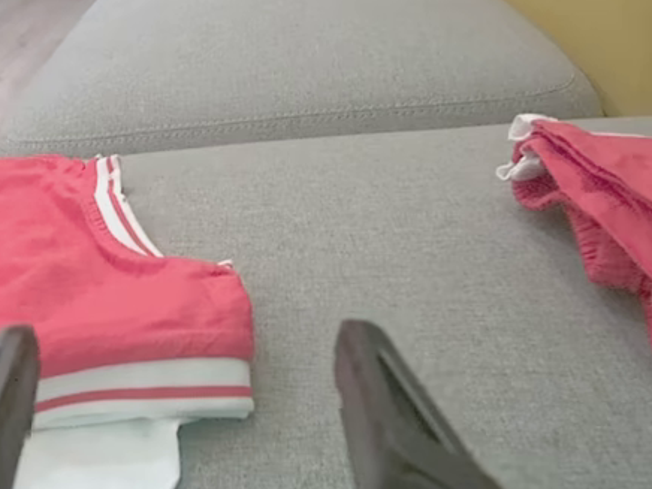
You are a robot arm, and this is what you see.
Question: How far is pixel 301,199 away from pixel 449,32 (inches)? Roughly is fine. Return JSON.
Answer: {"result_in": 16}

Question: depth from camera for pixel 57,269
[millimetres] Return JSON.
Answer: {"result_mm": 291}

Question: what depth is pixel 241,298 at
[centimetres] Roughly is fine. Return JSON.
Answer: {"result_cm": 26}

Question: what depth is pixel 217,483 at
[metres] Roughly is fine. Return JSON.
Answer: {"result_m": 0.22}

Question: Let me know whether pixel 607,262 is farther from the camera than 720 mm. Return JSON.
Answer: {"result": false}

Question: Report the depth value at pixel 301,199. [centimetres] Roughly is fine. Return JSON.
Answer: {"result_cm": 39}

